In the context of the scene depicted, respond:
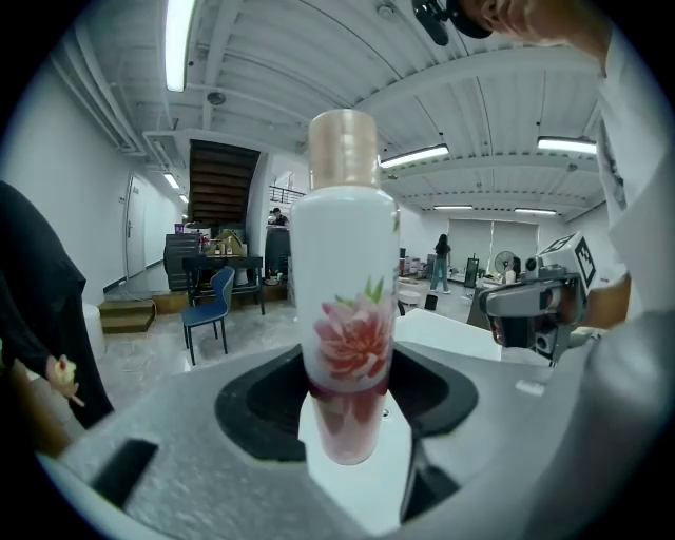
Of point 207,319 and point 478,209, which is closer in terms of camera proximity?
point 207,319

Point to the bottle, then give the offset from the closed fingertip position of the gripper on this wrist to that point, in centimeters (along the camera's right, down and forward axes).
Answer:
(345, 315), offset (-0.7, -3.8, -6.2)

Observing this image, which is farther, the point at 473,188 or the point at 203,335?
the point at 473,188

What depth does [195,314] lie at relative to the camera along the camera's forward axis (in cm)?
110.2

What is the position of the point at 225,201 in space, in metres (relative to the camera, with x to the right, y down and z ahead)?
(-2.671, -1.529, 3.058)

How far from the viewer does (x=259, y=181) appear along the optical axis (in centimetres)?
269.8

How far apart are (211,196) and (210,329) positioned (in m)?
2.984

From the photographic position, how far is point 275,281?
9.005 ft

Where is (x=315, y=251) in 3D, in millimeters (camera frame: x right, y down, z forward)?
(-8, -5, 48)

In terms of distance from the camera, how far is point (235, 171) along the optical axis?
2591mm

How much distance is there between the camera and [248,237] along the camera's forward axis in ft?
10.580

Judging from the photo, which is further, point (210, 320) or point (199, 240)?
point (199, 240)

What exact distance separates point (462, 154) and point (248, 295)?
4446mm

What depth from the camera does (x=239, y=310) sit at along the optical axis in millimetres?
2186

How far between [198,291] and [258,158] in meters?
2.902

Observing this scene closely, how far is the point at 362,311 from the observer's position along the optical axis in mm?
48

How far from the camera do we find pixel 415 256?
5770 millimetres

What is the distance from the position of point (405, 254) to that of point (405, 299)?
324.5 centimetres
